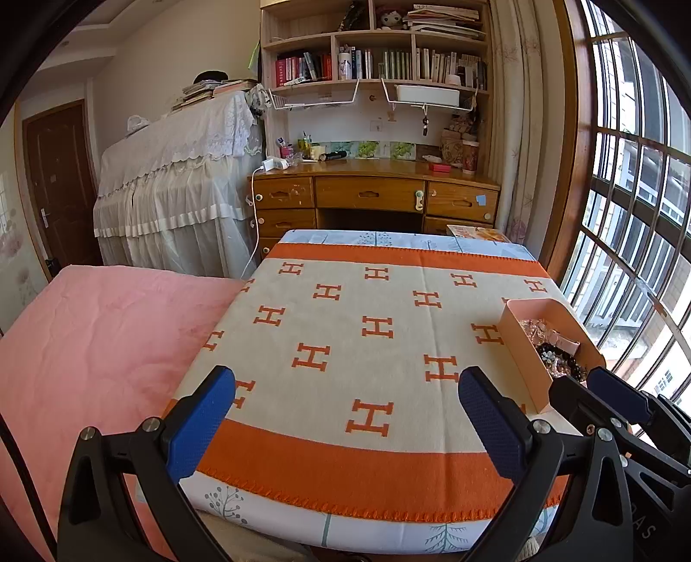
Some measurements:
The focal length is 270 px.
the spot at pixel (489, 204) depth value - 1.003 metres.
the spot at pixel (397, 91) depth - 0.984 metres.
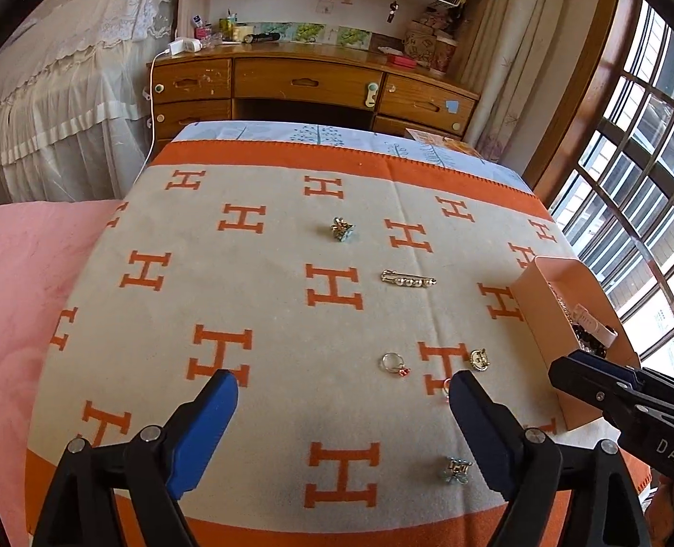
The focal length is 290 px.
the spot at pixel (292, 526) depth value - 0.126 metres.
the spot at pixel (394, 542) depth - 0.123 metres.
